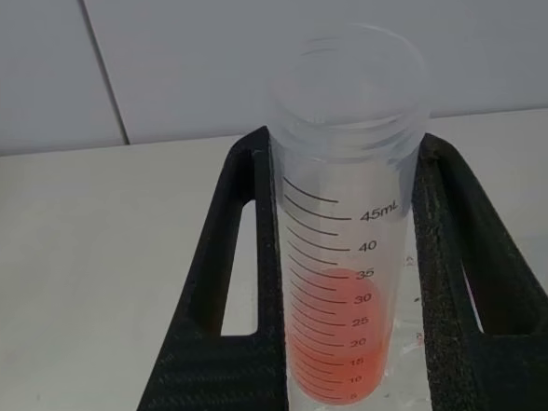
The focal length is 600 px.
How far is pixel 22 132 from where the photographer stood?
42.9cm

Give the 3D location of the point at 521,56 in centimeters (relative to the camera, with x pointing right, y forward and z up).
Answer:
(16.4, 38.6, 9.8)

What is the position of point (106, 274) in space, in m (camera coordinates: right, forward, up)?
(-0.096, 0.354, -0.039)

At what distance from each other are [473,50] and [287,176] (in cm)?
30.9

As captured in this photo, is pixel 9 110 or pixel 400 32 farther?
pixel 9 110

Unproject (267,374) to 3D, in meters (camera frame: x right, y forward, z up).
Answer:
(-0.001, 0.076, -0.021)

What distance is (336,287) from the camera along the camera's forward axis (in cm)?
13.1

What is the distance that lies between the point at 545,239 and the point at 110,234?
0.844 feet

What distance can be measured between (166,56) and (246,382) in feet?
1.111

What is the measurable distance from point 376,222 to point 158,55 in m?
0.298

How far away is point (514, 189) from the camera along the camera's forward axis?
36.7cm

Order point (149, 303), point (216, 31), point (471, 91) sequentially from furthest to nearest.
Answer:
point (471, 91), point (216, 31), point (149, 303)

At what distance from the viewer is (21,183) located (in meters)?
0.417

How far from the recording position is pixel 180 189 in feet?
1.302

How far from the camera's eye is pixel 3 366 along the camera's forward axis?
1.042 feet

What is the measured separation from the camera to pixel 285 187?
0.120m

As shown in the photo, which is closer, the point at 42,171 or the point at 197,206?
the point at 197,206

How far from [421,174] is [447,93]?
31.1 centimetres

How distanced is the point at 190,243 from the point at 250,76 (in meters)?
0.117

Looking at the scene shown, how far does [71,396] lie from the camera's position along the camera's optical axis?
0.303m

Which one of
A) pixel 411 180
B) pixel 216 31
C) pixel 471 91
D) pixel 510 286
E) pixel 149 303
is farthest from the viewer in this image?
pixel 471 91

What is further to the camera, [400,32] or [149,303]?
[400,32]

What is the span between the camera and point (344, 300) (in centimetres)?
13.3
